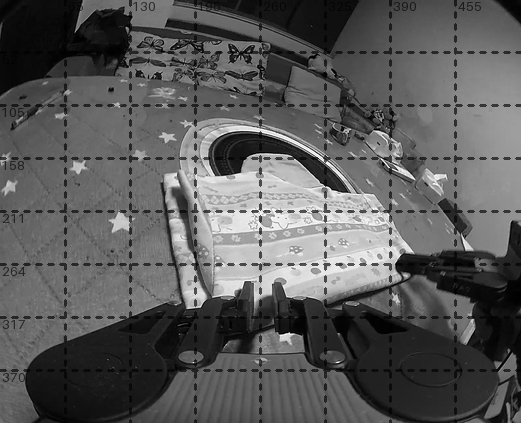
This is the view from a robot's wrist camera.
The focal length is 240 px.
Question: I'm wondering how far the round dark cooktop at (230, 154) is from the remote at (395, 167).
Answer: I'd say 516 mm.

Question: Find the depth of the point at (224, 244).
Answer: The camera is 190 mm from the point at (224, 244).

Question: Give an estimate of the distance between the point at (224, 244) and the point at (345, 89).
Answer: That's roughly 2647 mm.

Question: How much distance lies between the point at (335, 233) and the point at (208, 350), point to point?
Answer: Around 212 mm.

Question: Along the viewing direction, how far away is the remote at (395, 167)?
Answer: 609 mm from the camera.

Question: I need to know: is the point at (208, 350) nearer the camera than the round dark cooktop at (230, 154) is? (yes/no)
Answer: yes

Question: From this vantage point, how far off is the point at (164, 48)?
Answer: About 1263 mm from the camera.

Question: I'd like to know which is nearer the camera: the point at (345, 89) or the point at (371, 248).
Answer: Closer: the point at (371, 248)

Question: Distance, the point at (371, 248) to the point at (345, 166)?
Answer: Close to 256 mm.

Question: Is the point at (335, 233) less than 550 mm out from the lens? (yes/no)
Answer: yes

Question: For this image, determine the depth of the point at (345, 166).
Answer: Maybe 464 mm.

